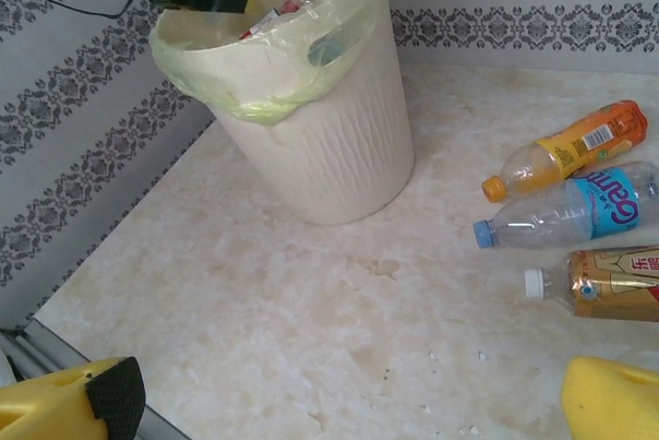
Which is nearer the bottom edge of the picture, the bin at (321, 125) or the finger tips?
The finger tips are closer to the bottom edge than the bin at (321, 125).
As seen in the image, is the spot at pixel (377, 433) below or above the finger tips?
In the image, the spot at pixel (377, 433) is below the finger tips.
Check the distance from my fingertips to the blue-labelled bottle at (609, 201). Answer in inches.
The blue-labelled bottle lies roughly 17 inches from the fingertips.
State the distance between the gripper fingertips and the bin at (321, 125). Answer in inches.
The gap from the gripper tips to the bin is around 15 inches.
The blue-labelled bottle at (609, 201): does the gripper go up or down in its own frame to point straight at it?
In gripper coordinates, the vertical direction toward the blue-labelled bottle at (609, 201) is down.
